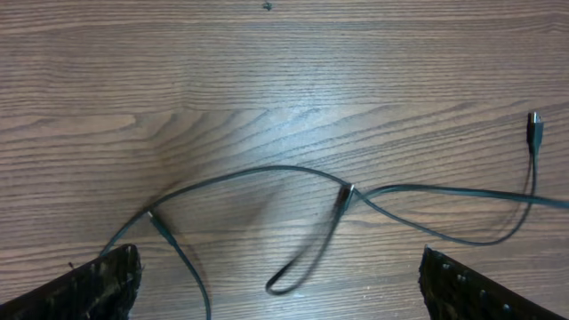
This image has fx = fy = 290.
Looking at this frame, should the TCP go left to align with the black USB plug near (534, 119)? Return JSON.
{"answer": false}
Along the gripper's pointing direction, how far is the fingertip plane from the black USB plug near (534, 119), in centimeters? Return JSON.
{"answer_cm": 26.3}
